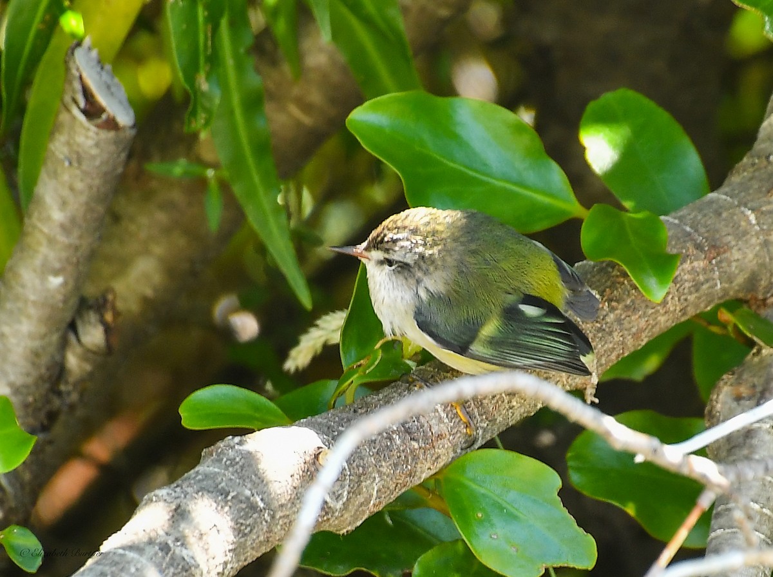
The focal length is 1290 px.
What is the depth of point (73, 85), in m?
0.341
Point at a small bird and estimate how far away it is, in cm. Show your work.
Position in the image: (477, 293)
Edges: (333, 247), (591, 347)
Apparent size = √((591 - 333)² + (347 - 247)²) = 277 px
Physical size ≈ 7.3 cm
Distance from the camera = focal length × physical size / apparent size = 1290 × 7.3 / 277 = 34.0 cm
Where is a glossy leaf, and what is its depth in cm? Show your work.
Position in the image: (467, 157)
Edges: (353, 111), (585, 210)
Apparent size = √((585 - 353)² + (210 - 111)²) = 252 px
Physical size ≈ 6.8 cm
Distance from the camera = focal length × physical size / apparent size = 1290 × 6.8 / 252 = 34.8 cm
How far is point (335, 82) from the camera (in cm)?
40.0
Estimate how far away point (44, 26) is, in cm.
35.8
